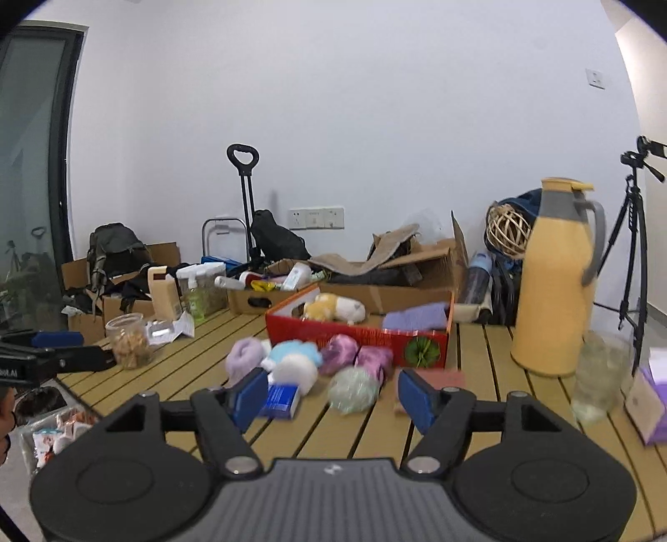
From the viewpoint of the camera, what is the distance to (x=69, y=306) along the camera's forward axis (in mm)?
1226

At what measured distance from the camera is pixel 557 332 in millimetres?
389

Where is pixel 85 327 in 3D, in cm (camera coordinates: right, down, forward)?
(-125.2, 13.2, 118.4)

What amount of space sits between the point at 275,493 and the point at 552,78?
1489 millimetres

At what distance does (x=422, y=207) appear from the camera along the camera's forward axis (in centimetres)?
113.8

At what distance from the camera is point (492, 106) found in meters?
0.916

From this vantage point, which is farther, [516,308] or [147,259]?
[147,259]

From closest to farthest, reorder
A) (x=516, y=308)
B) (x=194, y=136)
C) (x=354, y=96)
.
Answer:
(x=516, y=308) → (x=354, y=96) → (x=194, y=136)

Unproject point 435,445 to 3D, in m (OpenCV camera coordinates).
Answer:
(0.023, 0.033, 0.063)

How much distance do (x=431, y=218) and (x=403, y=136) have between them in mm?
350

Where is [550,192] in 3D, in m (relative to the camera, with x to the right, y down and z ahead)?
(0.334, -0.169, 0.373)

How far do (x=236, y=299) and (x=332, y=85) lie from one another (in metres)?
0.999

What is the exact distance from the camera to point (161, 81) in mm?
1309

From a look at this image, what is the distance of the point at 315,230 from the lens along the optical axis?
51.89 inches

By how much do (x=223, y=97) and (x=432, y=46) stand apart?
1.026m

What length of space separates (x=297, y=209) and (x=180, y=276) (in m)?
0.696

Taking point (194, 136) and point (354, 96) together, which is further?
point (194, 136)

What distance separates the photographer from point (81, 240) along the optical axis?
4.717 feet

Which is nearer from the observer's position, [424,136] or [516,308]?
[516,308]

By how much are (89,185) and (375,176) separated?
69.39 inches

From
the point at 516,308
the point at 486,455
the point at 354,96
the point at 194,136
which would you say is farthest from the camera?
the point at 194,136

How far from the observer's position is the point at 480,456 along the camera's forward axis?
0.182 ft

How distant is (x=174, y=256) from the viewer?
1.587 meters
